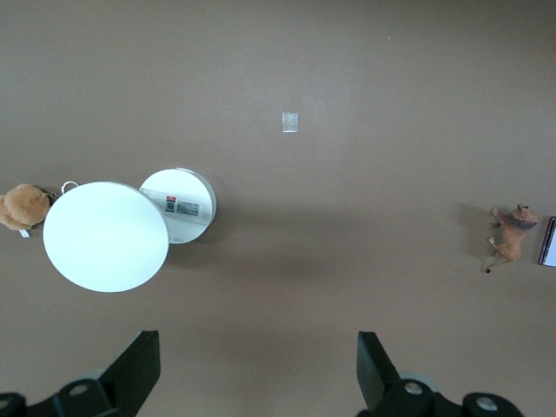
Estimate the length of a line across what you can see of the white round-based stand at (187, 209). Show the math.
Actual size ≈ 11.2 cm
Edges: (165, 169), (201, 233)
Size in pixels = √((201 − 165)² + (233 − 169)²) = 73 px
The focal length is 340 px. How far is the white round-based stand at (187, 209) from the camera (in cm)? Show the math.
Depth = focal length × actual size / size in pixels = 340 × 11.2 / 73 = 52.2 cm
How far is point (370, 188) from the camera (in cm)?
54.8
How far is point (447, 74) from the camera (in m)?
0.514
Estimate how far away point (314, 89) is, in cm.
51.8
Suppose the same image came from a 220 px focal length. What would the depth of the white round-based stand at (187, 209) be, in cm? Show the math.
Depth = focal length × actual size / size in pixels = 220 × 11.2 / 73 = 33.8 cm
